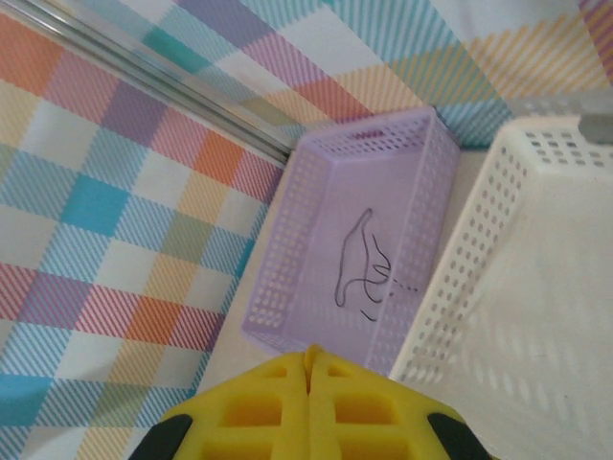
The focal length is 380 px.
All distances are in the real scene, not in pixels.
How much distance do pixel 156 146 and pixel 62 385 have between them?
1.508ft

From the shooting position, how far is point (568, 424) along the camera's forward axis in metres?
0.309

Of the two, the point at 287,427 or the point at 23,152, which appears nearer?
the point at 287,427

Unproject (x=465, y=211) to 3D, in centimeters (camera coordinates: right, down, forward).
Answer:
(15.4, -1.9, 35.2)

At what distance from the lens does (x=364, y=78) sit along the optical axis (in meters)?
0.433

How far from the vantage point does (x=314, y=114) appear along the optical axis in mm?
589

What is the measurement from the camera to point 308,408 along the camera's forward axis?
0.216 ft

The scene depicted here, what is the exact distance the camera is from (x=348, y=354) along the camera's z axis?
1.650 ft

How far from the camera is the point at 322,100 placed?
0.529 m

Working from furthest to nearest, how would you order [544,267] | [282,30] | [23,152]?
1. [23,152]
2. [282,30]
3. [544,267]

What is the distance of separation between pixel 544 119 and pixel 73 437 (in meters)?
0.869

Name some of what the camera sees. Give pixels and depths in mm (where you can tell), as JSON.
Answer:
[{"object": "loose black strand", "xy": [356, 257]}, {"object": "purple basket", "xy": [287, 244], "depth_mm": 613}]

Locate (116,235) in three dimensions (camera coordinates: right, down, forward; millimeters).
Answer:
(-335, 7, 675)

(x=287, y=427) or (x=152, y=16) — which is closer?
(x=287, y=427)

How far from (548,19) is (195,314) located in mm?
735

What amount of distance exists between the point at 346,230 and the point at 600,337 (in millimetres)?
339

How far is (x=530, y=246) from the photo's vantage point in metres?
0.376

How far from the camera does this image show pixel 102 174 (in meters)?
0.648
